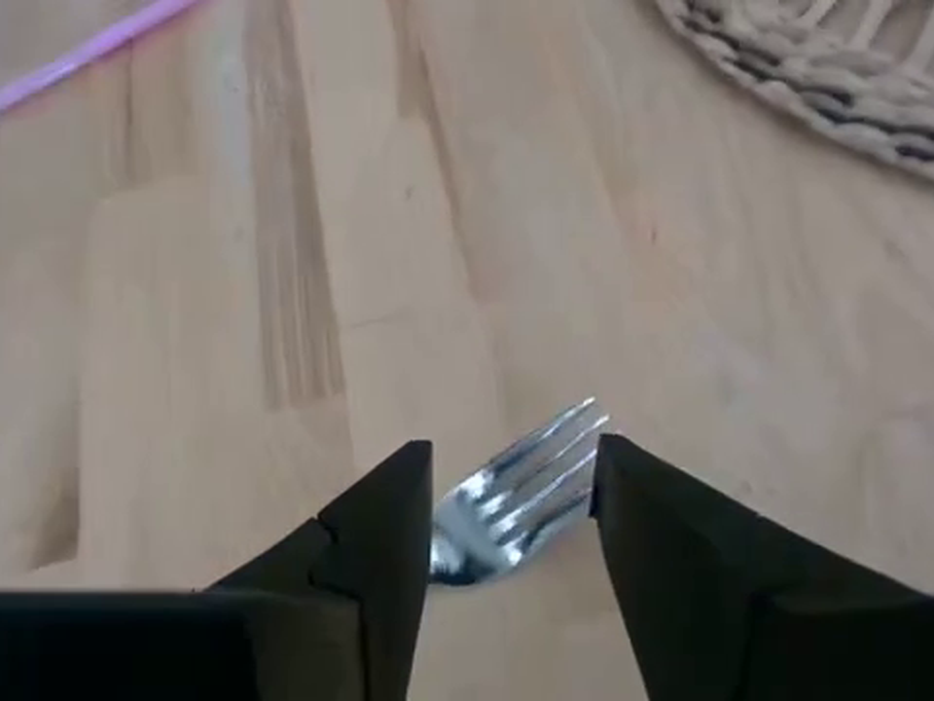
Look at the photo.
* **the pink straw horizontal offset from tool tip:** left by 7 inches
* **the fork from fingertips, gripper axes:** right by 0 inches, down by 2 inches, forward by 2 inches
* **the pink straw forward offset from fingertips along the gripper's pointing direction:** 8 inches
